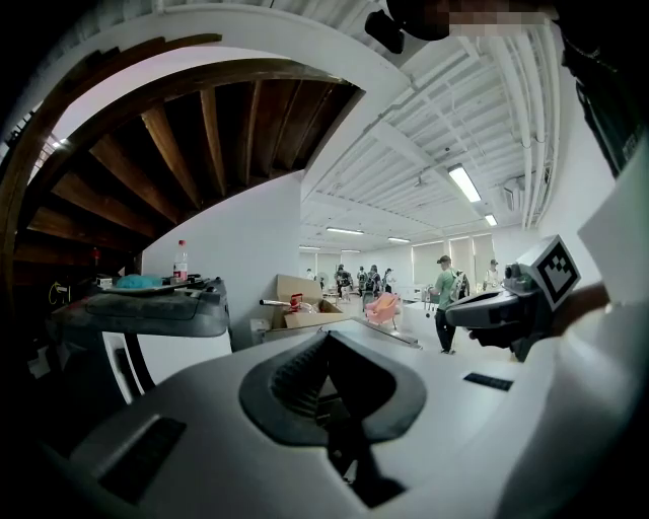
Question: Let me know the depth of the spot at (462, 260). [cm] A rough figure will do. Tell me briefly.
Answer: From the viewpoint of this photo, the spot at (462, 260) is 430 centimeters away.

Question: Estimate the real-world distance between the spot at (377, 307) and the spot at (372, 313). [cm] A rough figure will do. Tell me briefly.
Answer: distance from the spot at (377, 307) to the spot at (372, 313) is roughly 19 centimeters

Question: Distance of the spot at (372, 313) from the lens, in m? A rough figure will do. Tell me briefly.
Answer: The depth of the spot at (372, 313) is 3.45 meters.

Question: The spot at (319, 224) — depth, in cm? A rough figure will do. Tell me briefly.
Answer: The camera is separated from the spot at (319, 224) by 450 centimeters.

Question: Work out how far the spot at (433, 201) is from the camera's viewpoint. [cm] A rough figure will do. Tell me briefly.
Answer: The range from the camera to the spot at (433, 201) is 278 centimeters.

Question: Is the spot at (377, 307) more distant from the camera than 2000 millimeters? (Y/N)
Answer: Y

